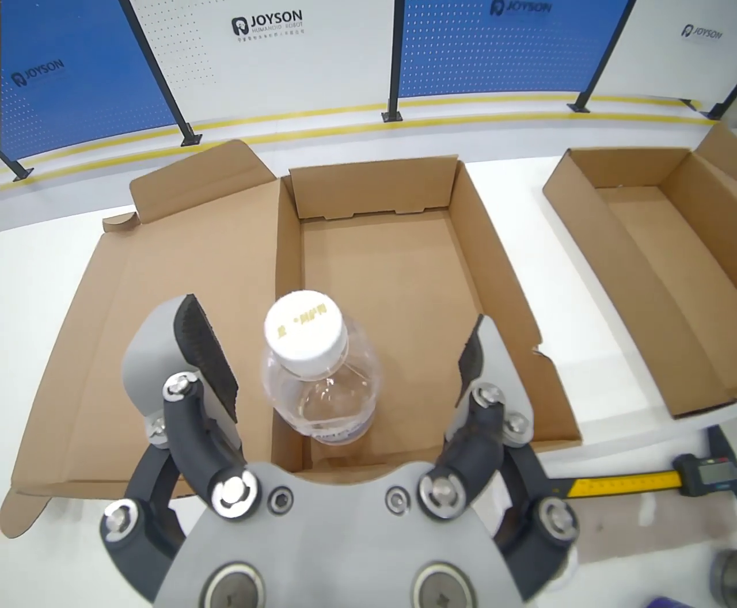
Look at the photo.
Question: Which has the larger depth value, the spot at (192, 453) or the spot at (64, 242)? Return JSON.
Answer: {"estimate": "spot at (64, 242)"}

Question: What's the length of the vector from the spot at (206, 205) to the spot at (529, 359), in m? Return JSON.
Answer: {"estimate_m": 0.389}

Question: Quick one: depth of the spot at (206, 205), in m? Return JSON.
Answer: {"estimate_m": 0.339}

Question: How much is the distance from the spot at (114, 333) to the spot at (192, 453), in m? Return JSON.
Answer: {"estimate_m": 0.294}

